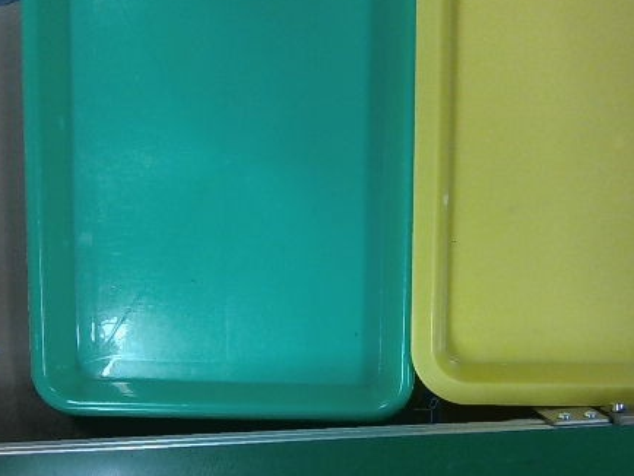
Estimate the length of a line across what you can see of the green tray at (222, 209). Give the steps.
Actual size ~ 25.0 cm
Edge pixels: (27, 205), (411, 205)
Apparent size = 411 - 27 = 384 px
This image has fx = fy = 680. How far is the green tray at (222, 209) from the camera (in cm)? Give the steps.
Distance from the camera = focal length * actual size / apparent size = 680 * 25.0 / 384 = 44.3 cm
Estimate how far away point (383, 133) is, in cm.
44.0
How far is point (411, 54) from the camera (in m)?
0.42
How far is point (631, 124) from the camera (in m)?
0.43
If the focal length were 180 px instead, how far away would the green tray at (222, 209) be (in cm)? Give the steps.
Distance from the camera = focal length * actual size / apparent size = 180 * 25.0 / 384 = 11.7 cm
